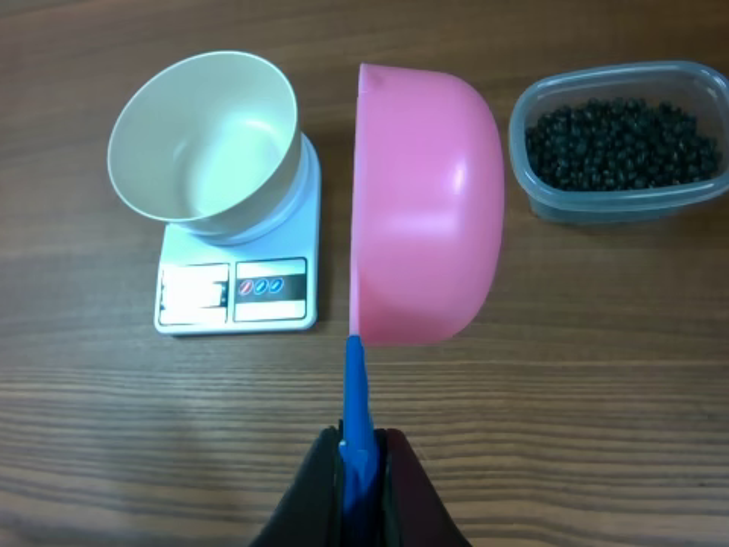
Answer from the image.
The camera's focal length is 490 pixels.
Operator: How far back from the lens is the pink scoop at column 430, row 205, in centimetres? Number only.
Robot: 10.0
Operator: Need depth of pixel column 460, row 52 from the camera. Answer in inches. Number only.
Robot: 20.1
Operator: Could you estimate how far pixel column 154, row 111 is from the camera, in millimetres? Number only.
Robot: 440
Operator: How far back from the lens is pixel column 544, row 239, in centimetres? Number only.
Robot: 42.3
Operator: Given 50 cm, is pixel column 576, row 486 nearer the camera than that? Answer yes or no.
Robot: Yes
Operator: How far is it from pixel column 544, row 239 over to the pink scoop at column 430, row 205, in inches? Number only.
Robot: 13.9
